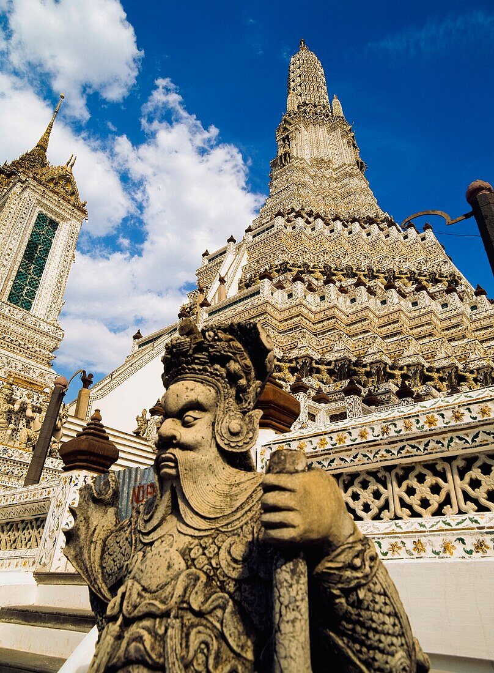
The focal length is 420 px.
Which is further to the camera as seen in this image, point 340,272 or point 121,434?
point 340,272

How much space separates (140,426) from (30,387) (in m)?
5.45

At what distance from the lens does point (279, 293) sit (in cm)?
2123

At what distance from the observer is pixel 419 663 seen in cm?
125

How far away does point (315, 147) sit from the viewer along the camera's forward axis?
44531 mm

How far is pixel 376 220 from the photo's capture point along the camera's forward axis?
3238cm

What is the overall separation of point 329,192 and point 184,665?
4210cm

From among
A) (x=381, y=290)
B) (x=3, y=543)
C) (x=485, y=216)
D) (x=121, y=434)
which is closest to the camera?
(x=485, y=216)

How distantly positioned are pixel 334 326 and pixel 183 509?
61.3ft

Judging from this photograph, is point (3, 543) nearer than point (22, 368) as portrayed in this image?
Yes

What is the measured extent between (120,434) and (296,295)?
39.6 ft

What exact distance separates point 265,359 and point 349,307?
19604 millimetres

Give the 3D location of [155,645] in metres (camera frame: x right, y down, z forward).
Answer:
(-0.27, 0.93, 1.26)

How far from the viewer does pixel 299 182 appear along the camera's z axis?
3791cm

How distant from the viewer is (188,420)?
66.5 inches

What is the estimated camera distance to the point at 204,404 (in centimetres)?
171

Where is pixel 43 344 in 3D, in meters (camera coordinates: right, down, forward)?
(-8.32, 0.31, 17.22)

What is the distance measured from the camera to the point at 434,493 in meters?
2.63

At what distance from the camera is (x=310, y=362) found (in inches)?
677

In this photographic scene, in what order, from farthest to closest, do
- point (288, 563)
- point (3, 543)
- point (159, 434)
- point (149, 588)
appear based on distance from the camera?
point (3, 543)
point (159, 434)
point (149, 588)
point (288, 563)

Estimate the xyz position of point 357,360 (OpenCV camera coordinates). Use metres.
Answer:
(4.50, 0.96, 17.14)

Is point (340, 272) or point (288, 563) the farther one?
point (340, 272)

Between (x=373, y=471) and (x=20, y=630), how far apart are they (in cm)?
347
